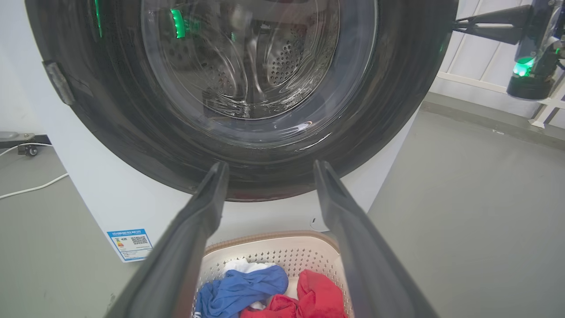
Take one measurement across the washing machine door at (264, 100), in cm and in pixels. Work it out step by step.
Actual size ≈ 47.7 cm
Opposite edges: (62, 100), (422, 100)
Size in pixels = 422 - 62 = 360 px
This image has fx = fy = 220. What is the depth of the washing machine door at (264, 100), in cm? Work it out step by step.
Depth = focal length × actual size / size in pixels = 220 × 47.7 / 360 = 29.1 cm
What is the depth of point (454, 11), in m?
0.259
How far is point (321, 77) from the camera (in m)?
0.380
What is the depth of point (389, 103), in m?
0.334
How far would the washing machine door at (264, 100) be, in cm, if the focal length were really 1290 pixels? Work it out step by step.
Depth = focal length × actual size / size in pixels = 1290 × 47.7 / 360 = 170.9 cm
